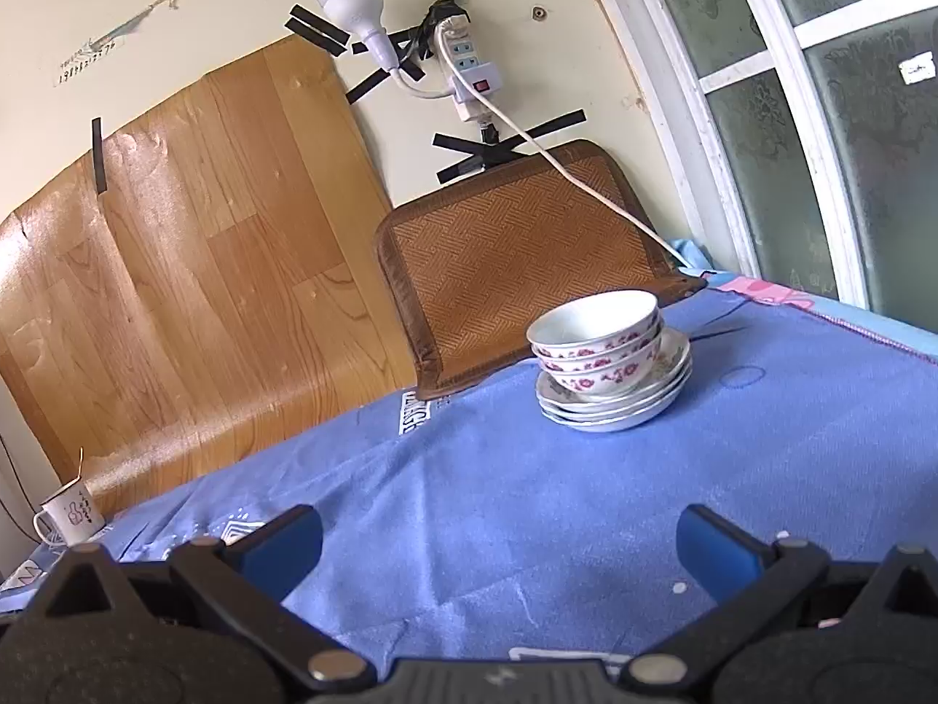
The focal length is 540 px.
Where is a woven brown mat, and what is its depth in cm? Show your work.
Pixel: (526, 263)
Endpoints: (397, 311), (622, 218)
Size in pixels = sqrt((622 - 397)^2 + (311 - 218)^2) = 243 px
Real size ≈ 33.3 cm
Depth = focal length * real size / size in pixels = 540 * 33.3 / 243 = 74.0 cm
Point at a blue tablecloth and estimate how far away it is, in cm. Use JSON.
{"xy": [768, 436], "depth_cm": 28.5}
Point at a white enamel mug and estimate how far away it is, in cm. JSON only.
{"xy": [68, 513], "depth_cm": 60.5}
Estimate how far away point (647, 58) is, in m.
0.66
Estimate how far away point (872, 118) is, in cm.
35.4
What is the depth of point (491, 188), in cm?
69.9
